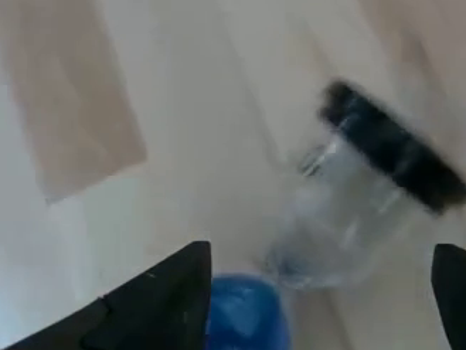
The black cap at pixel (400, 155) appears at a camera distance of 4 inches.
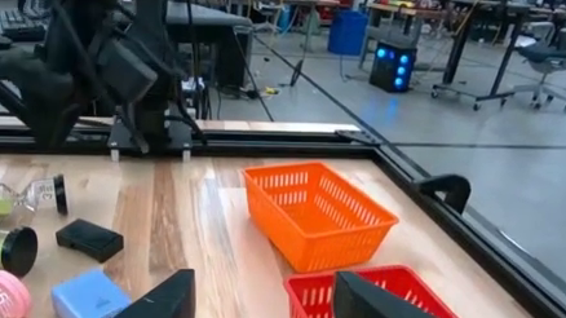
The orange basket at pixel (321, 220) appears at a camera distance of 20 inches.
